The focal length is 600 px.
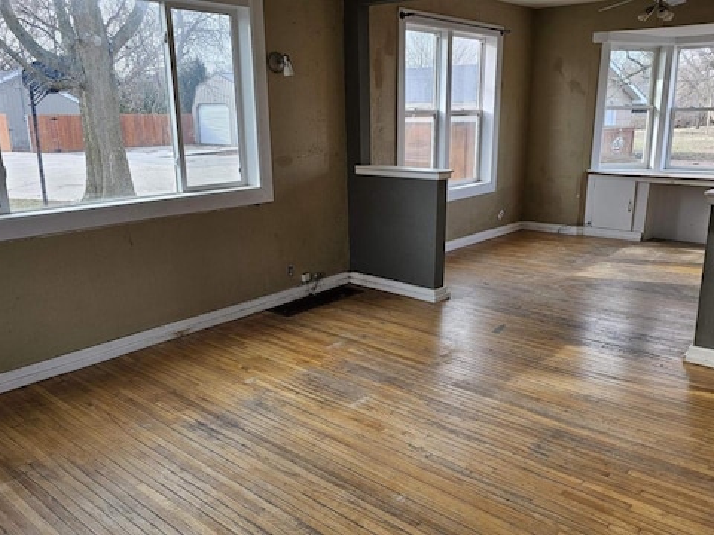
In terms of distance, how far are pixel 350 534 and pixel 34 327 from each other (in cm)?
222

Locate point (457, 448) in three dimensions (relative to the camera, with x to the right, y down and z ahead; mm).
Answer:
(444, 797, 2633)

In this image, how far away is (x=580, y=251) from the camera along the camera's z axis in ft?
20.3

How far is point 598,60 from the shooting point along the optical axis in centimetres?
653

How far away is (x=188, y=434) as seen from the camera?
111 inches

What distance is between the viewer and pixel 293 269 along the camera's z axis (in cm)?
473

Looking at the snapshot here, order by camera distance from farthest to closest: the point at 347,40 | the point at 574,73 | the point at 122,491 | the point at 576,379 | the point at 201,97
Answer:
the point at 574,73
the point at 347,40
the point at 201,97
the point at 576,379
the point at 122,491

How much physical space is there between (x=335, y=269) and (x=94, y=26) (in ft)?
8.26

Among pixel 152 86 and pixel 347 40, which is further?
pixel 347 40

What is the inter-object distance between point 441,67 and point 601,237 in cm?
281

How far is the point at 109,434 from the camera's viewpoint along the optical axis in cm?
283

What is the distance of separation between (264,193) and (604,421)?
2.72 meters

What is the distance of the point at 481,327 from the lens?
4.07m

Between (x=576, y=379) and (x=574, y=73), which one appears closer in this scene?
(x=576, y=379)

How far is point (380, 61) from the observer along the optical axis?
201 inches

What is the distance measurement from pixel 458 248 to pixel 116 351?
3751mm

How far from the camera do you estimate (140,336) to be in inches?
151

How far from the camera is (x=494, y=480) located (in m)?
2.39

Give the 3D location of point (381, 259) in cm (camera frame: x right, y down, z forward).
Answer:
(21, -7, 495)

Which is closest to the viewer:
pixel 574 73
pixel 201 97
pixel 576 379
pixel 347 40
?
pixel 576 379

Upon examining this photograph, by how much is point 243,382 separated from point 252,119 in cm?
188

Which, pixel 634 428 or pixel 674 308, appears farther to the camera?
pixel 674 308

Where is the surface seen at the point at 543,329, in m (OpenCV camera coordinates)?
(1.27, 0.42, 4.03)
